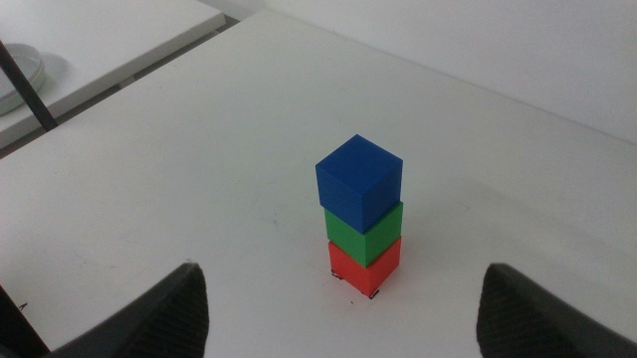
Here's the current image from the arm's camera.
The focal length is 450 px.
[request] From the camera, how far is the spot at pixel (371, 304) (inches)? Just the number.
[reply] 17.3
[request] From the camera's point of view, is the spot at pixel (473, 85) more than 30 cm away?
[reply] yep
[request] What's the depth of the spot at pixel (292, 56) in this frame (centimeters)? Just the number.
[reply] 73.2
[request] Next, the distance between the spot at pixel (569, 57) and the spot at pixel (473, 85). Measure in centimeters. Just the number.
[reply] 14.0
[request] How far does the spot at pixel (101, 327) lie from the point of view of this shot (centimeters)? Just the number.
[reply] 8.3
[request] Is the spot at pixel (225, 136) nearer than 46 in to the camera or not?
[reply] yep
